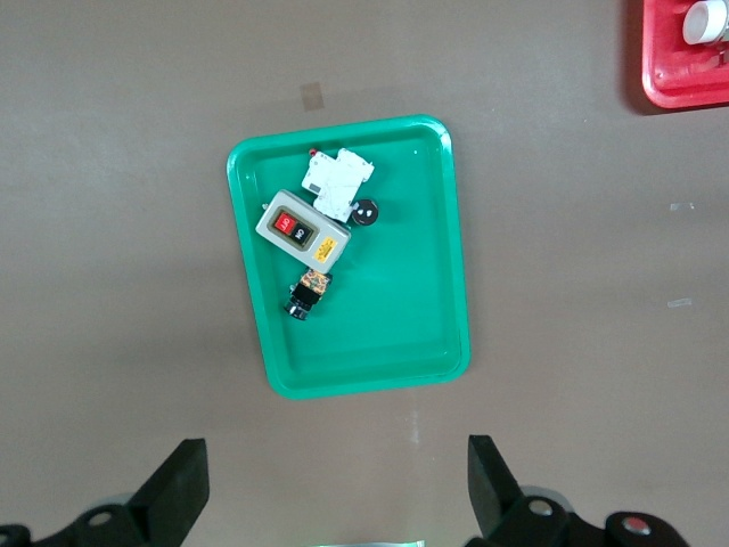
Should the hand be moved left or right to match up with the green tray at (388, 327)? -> right
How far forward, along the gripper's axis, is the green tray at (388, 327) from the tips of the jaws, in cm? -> 41.8 cm
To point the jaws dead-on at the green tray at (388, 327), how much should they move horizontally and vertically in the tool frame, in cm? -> 3.7 cm to the right; 4.0 cm down
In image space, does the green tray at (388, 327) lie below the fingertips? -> no
